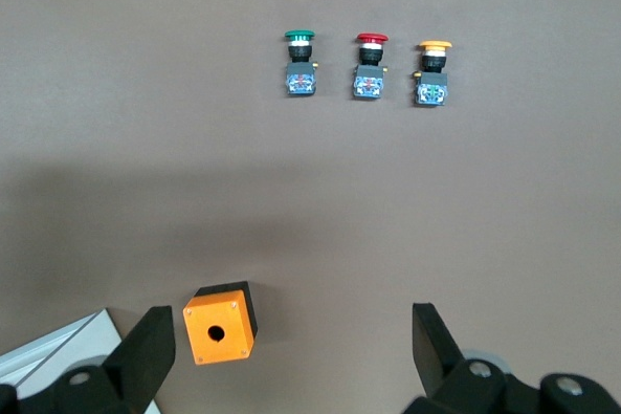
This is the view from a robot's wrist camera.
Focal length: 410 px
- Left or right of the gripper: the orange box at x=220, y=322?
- Left.
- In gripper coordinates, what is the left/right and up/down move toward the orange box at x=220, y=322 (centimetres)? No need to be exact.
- Left by 11 centimeters, down by 18 centimeters.
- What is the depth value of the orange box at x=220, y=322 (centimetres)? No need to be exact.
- 51 centimeters.
